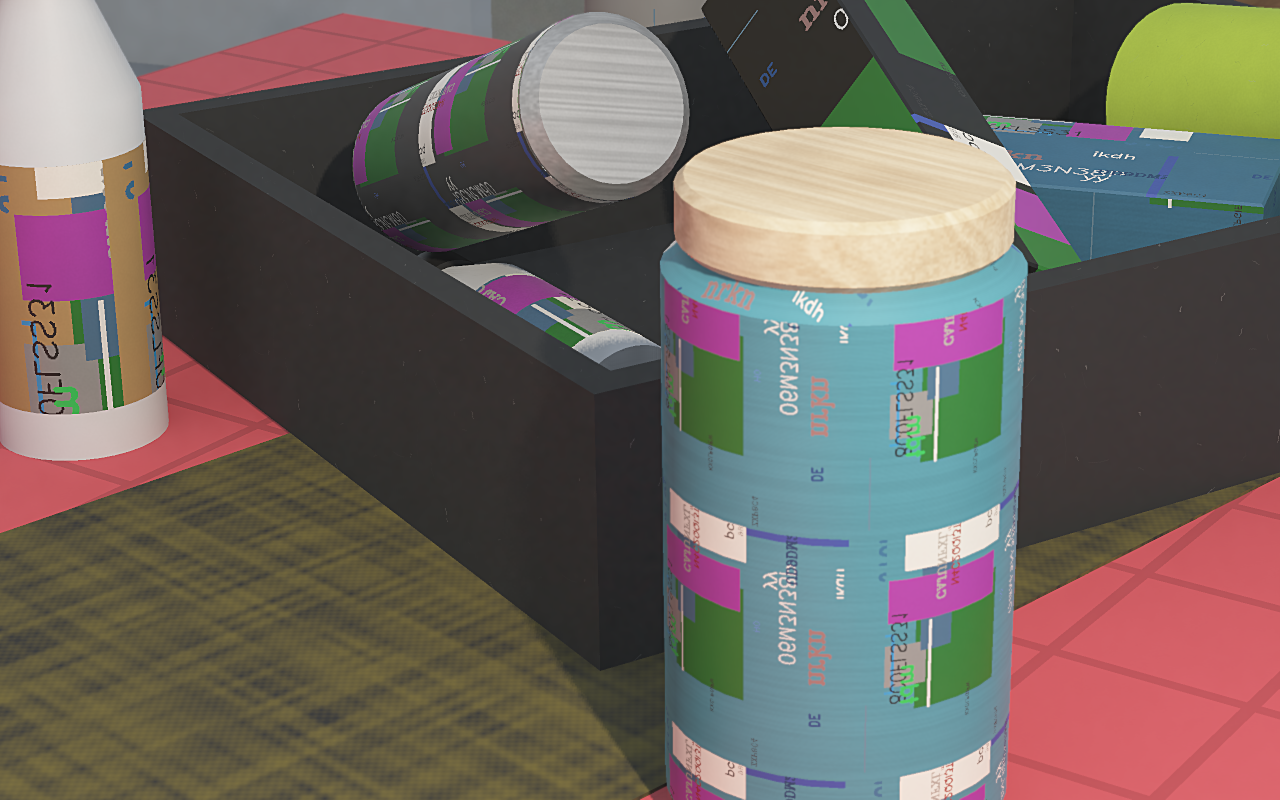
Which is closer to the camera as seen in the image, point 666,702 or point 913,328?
point 913,328

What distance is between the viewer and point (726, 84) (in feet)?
3.31

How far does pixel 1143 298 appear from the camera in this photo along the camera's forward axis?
75.0 cm

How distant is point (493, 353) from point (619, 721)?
0.340 feet

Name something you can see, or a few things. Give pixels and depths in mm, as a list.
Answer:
- jar [840,468]: 558 mm

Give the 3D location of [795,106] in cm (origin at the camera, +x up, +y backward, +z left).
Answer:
(8.9, -83.2, -4.7)

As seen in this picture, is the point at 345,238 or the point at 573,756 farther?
the point at 345,238

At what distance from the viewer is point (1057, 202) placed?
84.0 cm

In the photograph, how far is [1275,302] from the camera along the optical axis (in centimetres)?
77.8

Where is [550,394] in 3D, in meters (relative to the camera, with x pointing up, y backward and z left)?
(0.001, -0.684, 0.022)

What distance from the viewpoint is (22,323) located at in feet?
2.66

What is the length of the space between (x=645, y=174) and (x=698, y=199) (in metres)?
0.20

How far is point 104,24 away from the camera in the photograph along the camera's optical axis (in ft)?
2.63

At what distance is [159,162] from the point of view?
890 mm

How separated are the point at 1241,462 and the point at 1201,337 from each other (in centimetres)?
4.6

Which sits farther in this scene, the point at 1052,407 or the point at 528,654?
the point at 1052,407

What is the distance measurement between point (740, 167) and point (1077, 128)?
341mm

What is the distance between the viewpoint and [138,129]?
80.9cm
